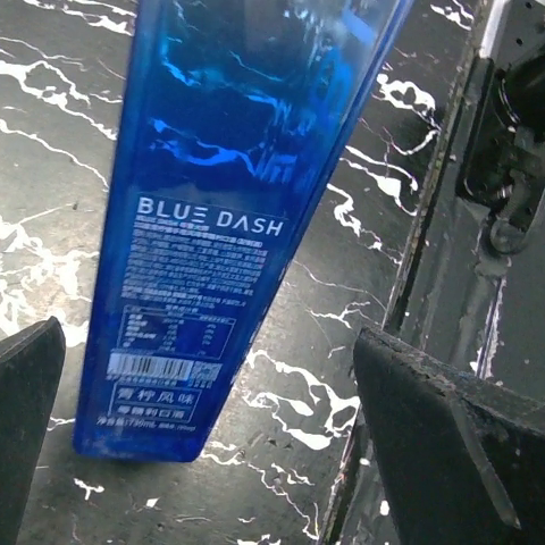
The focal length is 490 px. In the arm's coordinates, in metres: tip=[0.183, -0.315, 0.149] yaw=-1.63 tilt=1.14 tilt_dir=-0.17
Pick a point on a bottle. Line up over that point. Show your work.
Bottle: pixel (252, 70)
Spot straight below the gripper: (184, 346)
Error right in the image ≈ 0.000 m
Error up in the image ≈ 0.057 m
Image right, in the arm's axes = (cos(yaw), sin(yaw)) = (cos(-1.63), sin(-1.63)) = (-0.059, -0.998)
Image up, in the arm's axes = (-sin(yaw), cos(yaw)) = (0.998, -0.059)
Move = error right * image right + error up * image up = 0.000 * (-0.059, -0.998) + 0.057 * (0.998, -0.059) = (0.057, -0.003) m
Target = tip + move = (0.183, -0.315) + (0.057, -0.003) = (0.240, -0.318) m
Length of the move = sqrt(0.057^2 + (-0.003)^2) = 0.057 m
Lined up before the move (within 0.02 m)? 0.057 >= 0.02, so no
